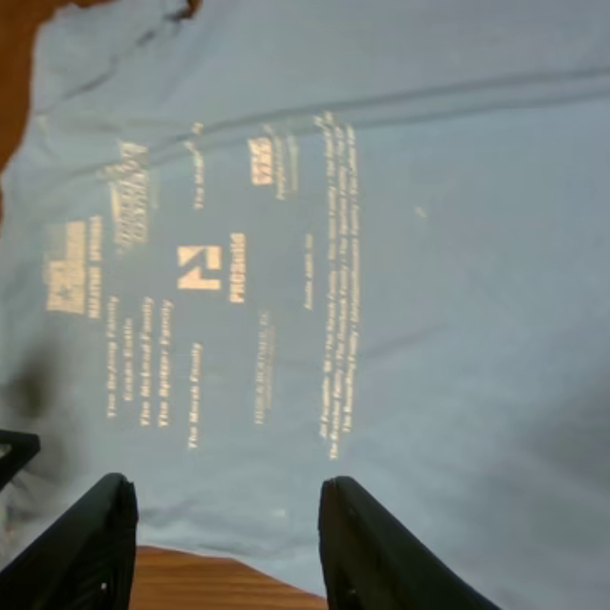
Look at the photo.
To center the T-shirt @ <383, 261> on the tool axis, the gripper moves 10.8 cm to the right and 6.1 cm down.
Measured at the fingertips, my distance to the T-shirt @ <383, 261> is 31.4 cm.
